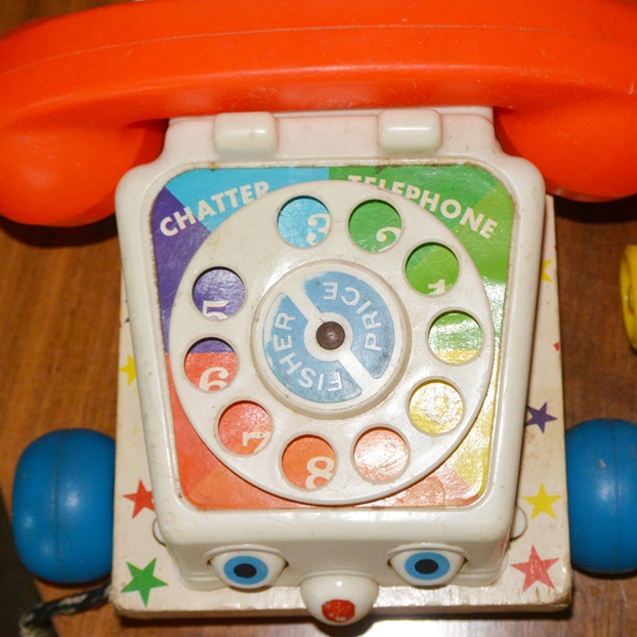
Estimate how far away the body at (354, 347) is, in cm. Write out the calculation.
Edges: (330, 110), (330, 575)
True span: about 10.9 cm
Apparent span = 575 - 110 = 465 px
Focal length: about 1530 px
Depth = focal length * true span / apparent span = 1530 * 10.9 / 465 = 35.9 cm
